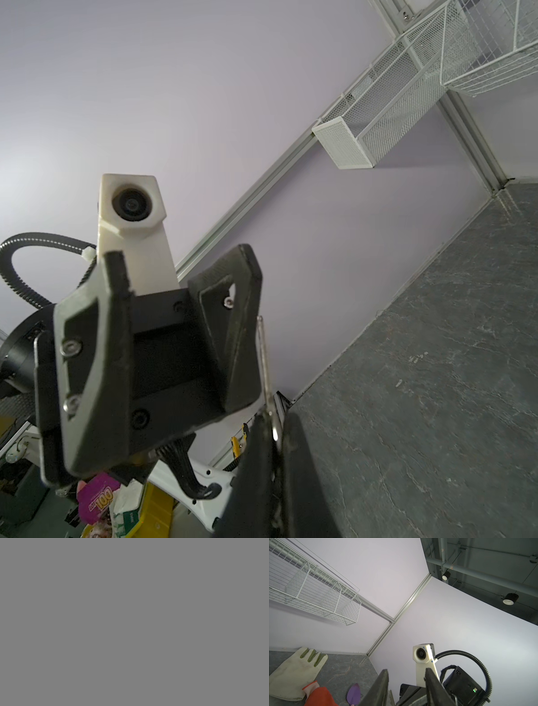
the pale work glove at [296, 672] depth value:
397 mm
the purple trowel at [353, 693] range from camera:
493 mm
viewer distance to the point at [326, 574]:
400 mm
